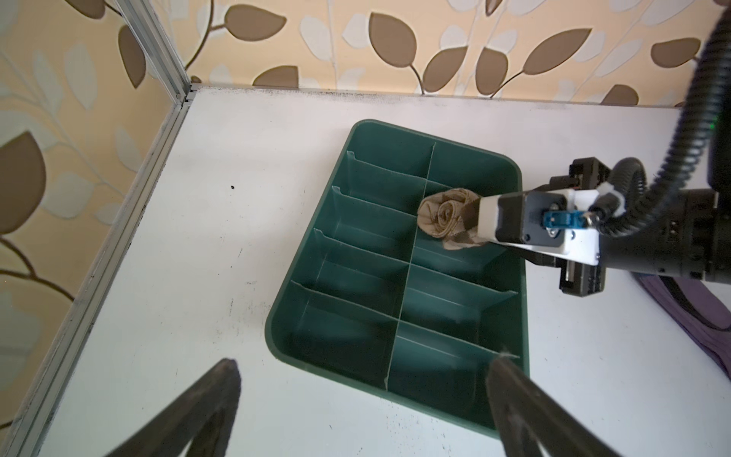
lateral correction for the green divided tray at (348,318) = left
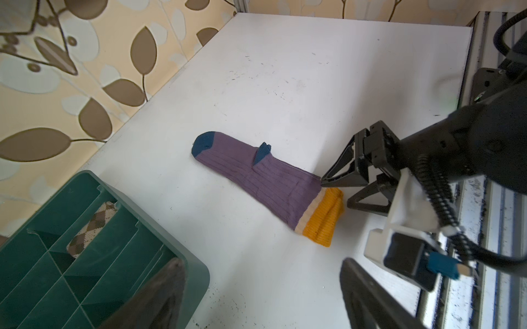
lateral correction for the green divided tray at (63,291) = left
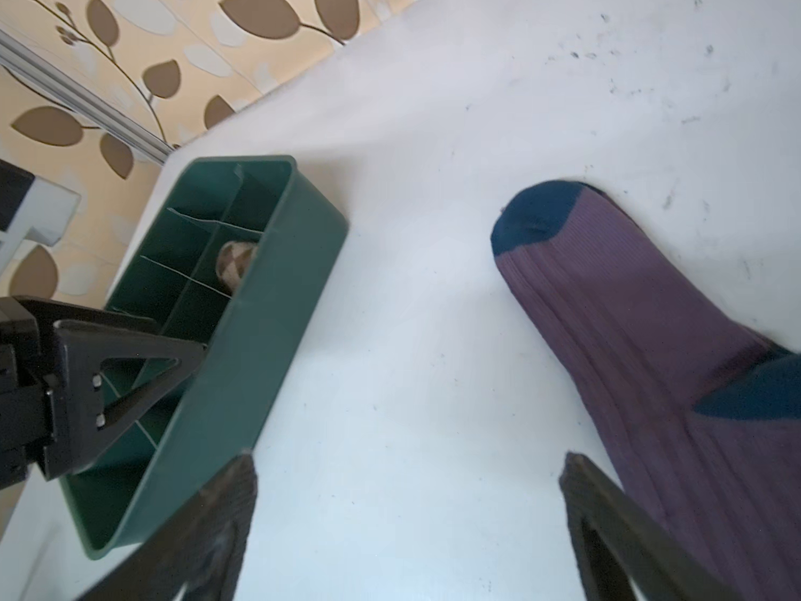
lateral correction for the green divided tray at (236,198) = left
